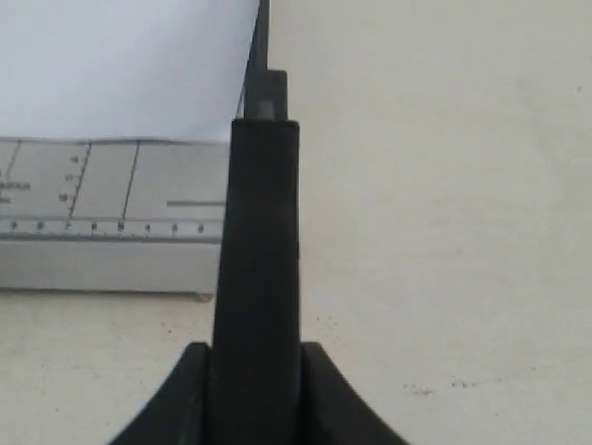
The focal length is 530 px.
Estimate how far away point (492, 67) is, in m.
0.310
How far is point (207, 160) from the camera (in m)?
0.220
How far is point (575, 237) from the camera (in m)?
0.242
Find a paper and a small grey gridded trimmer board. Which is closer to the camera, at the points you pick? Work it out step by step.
Paper: at (22, 69), depth ≈ 25.3 cm
Small grey gridded trimmer board: at (38, 215), depth ≈ 20.5 cm
Comparison: 20.5 < 25.3
Closer to the camera: small grey gridded trimmer board
